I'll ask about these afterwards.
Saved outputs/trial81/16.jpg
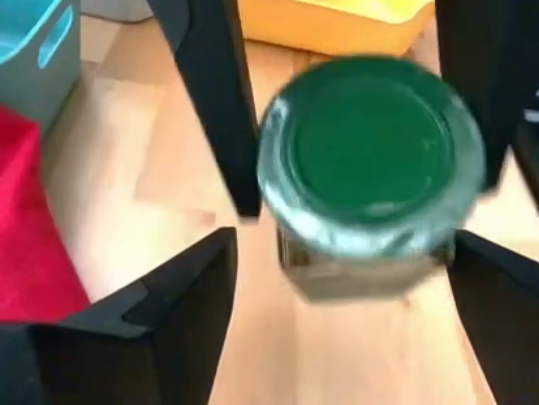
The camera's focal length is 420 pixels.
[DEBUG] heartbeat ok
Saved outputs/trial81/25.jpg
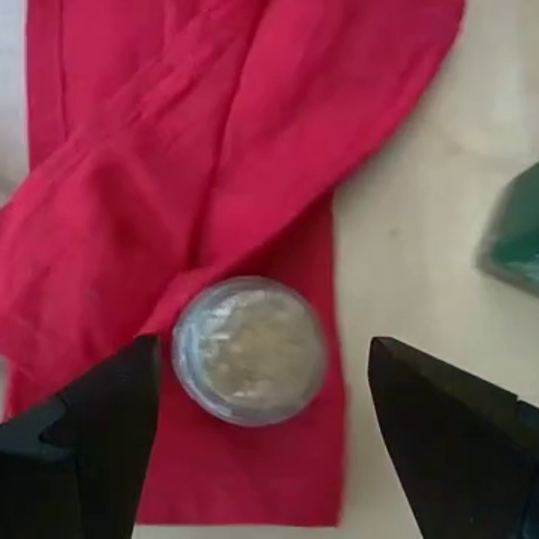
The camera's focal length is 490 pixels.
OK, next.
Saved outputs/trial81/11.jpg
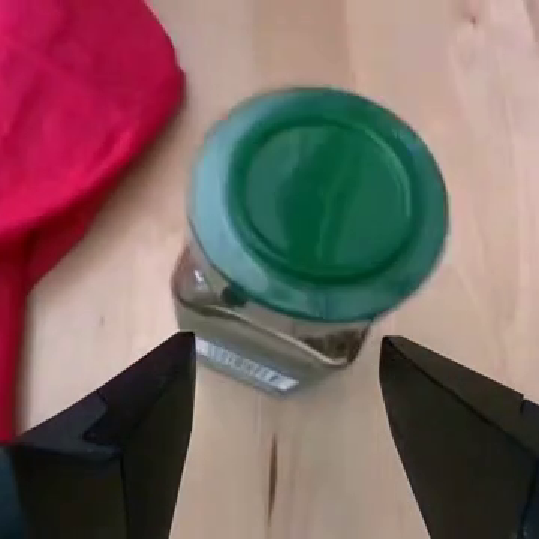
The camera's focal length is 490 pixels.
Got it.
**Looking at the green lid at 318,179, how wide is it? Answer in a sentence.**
The green lid at 318,179 has a width of 43 millimeters.

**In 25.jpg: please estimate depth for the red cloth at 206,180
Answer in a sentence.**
In camera coordinates, the red cloth at 206,180 has a depth of 181 millimeters.

